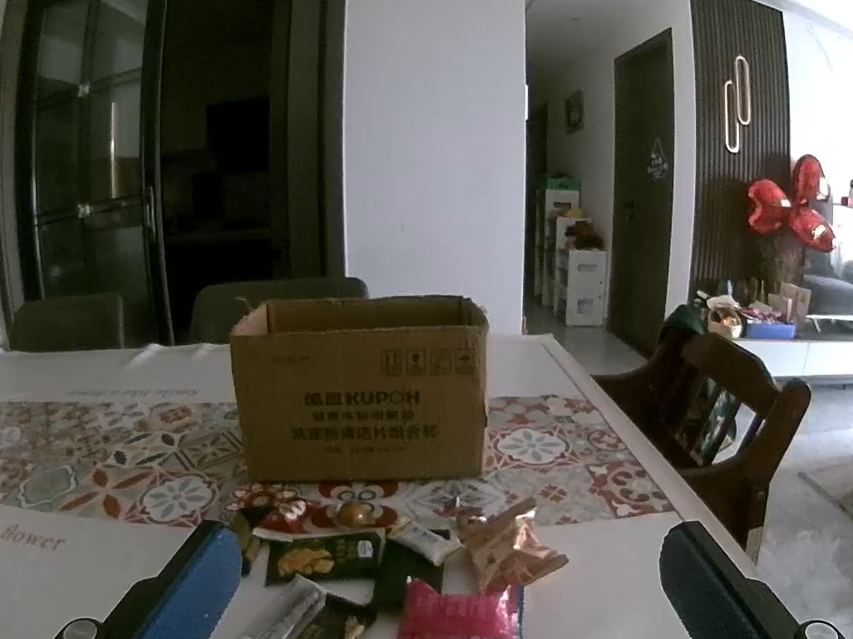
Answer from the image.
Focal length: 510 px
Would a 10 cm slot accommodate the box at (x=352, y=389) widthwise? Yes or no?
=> No.
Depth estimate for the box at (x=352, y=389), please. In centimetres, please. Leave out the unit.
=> 44.5
